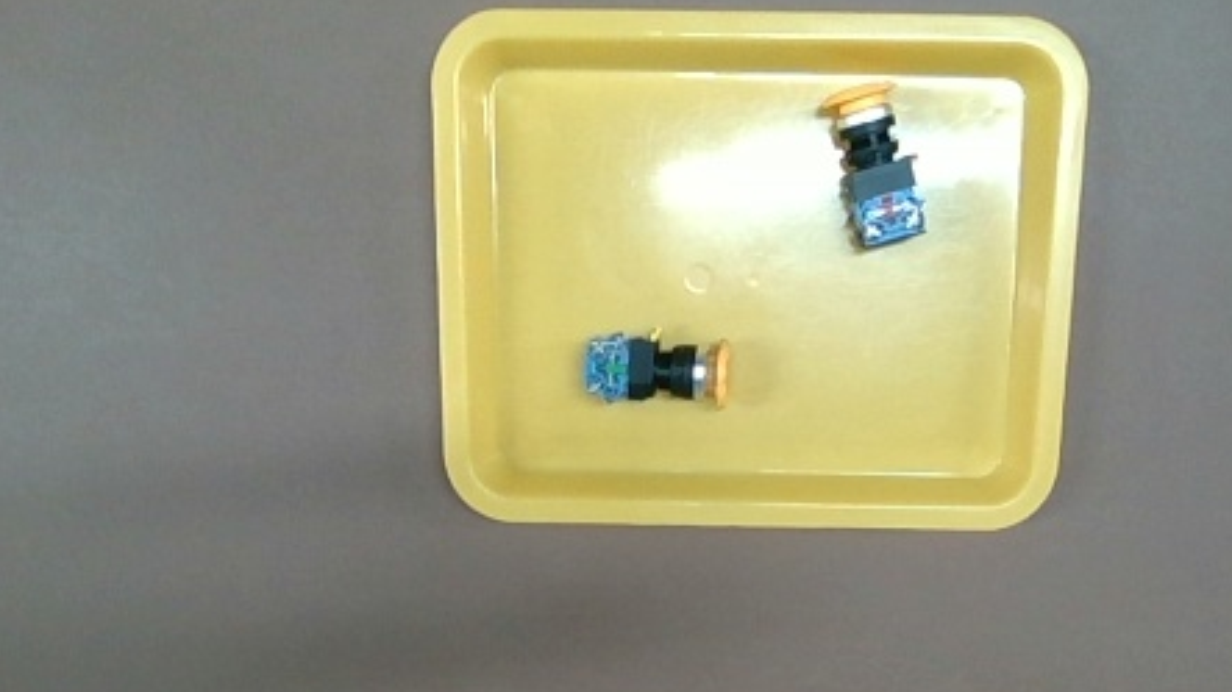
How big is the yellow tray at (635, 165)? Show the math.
True size ≈ 33.0 cm
Edges: (440, 265), (1072, 274)
Size in pixels = √((1072 − 440)² + (274 − 265)²) = 632 px
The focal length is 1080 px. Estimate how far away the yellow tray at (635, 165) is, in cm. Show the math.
Distance = focal length × true size / size in pixels = 1080 × 33.0 / 632 = 56.4 cm
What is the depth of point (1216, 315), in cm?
58.3
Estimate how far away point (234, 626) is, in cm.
63.3
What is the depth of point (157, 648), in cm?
63.7
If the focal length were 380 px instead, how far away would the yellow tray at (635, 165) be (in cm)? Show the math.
Distance = focal length × true size / size in pixels = 380 × 33.0 / 632 = 19.8 cm
